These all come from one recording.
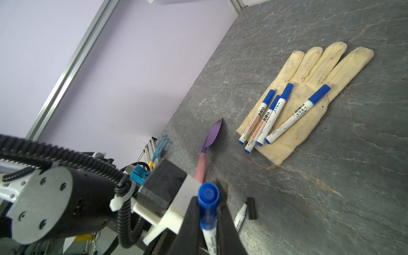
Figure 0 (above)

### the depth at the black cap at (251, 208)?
10.3 inches

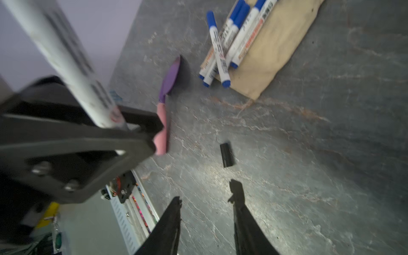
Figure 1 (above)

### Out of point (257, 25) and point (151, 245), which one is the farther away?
point (257, 25)

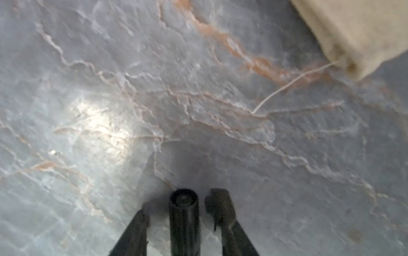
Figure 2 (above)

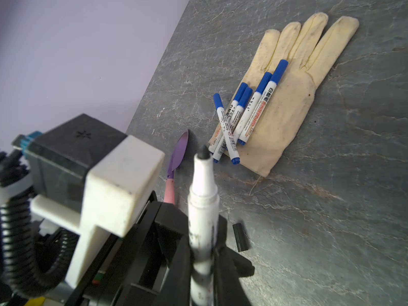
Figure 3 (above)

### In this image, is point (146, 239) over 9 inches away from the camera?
no

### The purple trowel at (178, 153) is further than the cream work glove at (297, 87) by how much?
4.1 inches

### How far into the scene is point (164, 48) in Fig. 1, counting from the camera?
14.4 inches

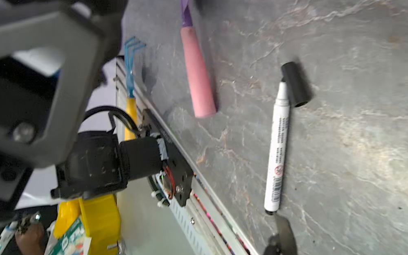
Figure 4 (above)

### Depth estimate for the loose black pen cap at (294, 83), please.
8.3 inches

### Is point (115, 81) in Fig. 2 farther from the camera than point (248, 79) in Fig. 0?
no

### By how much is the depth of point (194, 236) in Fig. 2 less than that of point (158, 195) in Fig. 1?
8.3 inches

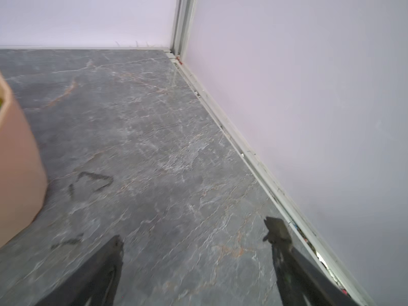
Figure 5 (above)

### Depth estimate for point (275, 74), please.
11.2 inches

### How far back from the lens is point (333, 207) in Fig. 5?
10.2 inches

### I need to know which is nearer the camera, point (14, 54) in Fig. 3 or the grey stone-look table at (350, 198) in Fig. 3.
the grey stone-look table at (350, 198) in Fig. 3

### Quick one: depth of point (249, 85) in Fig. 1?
8.3 inches

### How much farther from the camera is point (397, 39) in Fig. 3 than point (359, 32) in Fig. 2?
5.4 inches

